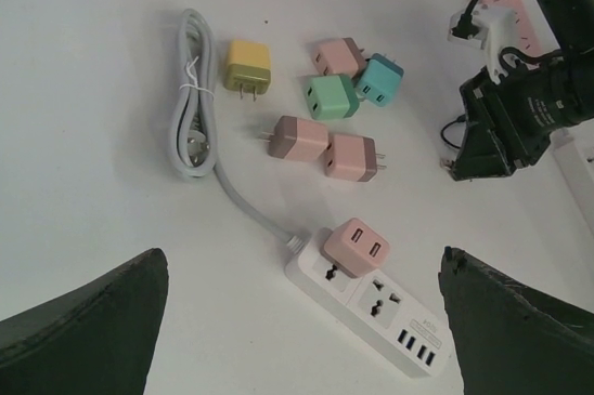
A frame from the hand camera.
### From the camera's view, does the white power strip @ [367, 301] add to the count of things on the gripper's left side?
no

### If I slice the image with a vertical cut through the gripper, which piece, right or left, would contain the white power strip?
right

